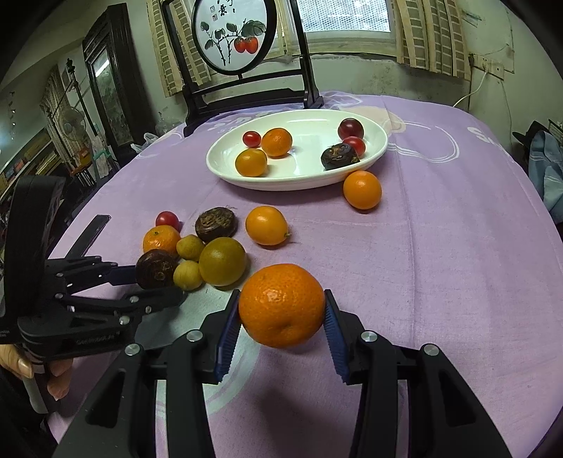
Prompt: For this image, determine the depth of the purple tablecloth near (440, 247). Give it in cm.
Response: 15.4 cm

Prompt: For this image, determine the depth of the surface at (393, 328). Give it in cm.
Response: 12.5 cm

Prompt: For this image, determine the depth of the surface at (356, 182). Give it in cm.
Response: 19.0 cm

Prompt: For this image, determine the depth of the surface at (356, 230). Give it in cm.
Response: 18.8 cm

